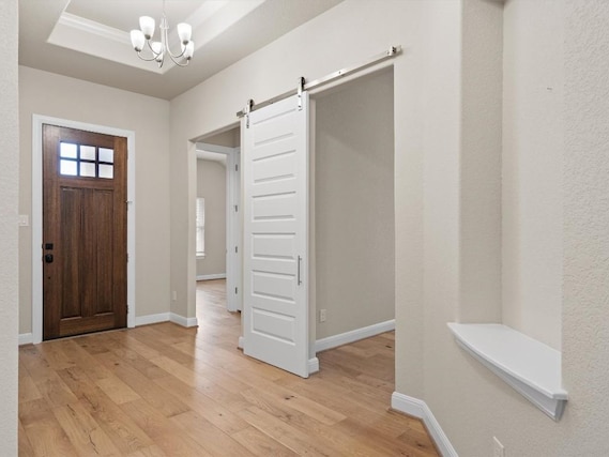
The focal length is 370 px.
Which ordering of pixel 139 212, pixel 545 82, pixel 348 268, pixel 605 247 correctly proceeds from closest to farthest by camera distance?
pixel 605 247 < pixel 545 82 < pixel 348 268 < pixel 139 212

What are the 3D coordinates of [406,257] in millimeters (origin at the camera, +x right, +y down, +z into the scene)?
(676, 192, 2462)

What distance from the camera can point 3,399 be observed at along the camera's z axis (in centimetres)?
120

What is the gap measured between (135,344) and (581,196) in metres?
4.27

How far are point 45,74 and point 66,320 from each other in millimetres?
2830

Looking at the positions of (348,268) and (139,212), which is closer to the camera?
(348,268)

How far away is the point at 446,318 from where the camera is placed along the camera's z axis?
2.01 meters

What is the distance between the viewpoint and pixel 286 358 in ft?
10.6

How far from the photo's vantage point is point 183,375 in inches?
125

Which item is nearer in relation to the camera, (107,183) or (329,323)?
(329,323)

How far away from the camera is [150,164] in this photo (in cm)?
501

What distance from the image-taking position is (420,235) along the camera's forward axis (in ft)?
7.82

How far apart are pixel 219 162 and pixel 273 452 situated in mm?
8564

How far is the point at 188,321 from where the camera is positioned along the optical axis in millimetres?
4781

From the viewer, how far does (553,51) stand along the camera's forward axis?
1523 millimetres

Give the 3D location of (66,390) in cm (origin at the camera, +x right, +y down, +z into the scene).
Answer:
(-184, 125, 289)

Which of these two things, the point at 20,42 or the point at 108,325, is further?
the point at 108,325

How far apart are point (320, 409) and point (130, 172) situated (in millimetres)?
3806

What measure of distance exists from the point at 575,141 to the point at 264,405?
2397 millimetres

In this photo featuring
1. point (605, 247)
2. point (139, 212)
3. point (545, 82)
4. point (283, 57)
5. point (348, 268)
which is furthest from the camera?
point (139, 212)

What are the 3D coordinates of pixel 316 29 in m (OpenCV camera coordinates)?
(0.10, -1.65, 3.09)

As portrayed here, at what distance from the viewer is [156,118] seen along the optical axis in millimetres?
5086

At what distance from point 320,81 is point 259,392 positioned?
2457 millimetres
